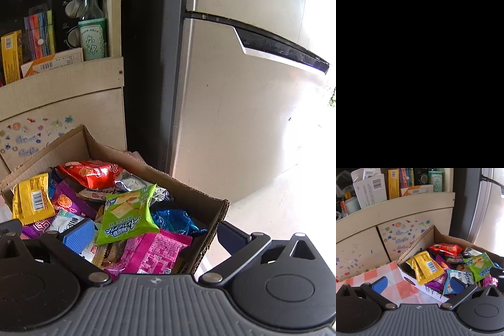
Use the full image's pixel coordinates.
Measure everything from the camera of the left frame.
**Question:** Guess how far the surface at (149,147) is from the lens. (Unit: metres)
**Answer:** about 0.500 metres

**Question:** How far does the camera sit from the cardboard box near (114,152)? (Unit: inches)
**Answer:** about 12.1 inches

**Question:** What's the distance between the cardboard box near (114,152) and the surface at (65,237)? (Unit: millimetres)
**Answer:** about 234 millimetres

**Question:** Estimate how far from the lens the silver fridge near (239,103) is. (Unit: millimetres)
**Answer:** about 315 millimetres

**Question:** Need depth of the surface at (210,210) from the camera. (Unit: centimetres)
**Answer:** about 25.1 centimetres

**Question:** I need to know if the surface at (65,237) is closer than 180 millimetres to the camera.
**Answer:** yes

